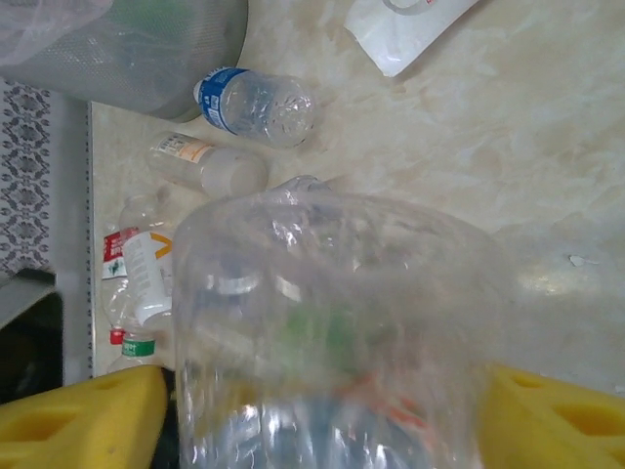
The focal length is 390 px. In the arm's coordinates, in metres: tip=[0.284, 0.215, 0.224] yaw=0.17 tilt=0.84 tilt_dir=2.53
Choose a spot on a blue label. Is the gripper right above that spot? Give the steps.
Blue label: at (213, 85)
Spot straight below the gripper: (508, 315)
Error right in the image ≈ -0.234 m
Error up in the image ≈ 0.213 m
Image right, in the arm's axes = (cos(yaw), sin(yaw)) = (cos(0.17), sin(0.17)) = (0.986, 0.169)
Image up, in the arm's axes = (-sin(yaw), cos(yaw)) = (-0.169, 0.986)
Move = error right * image right + error up * image up = -0.234 * (0.986, 0.169) + 0.213 * (-0.169, 0.986) = (-0.267, 0.170) m
New position = tip + move = (0.284, 0.215) + (-0.267, 0.170) = (0.017, 0.385) m
Length of the move = sqrt((-0.267)^2 + 0.170^2) = 0.317 m
Lined up (within 0.02 m)? 0.317 >= 0.02, so no
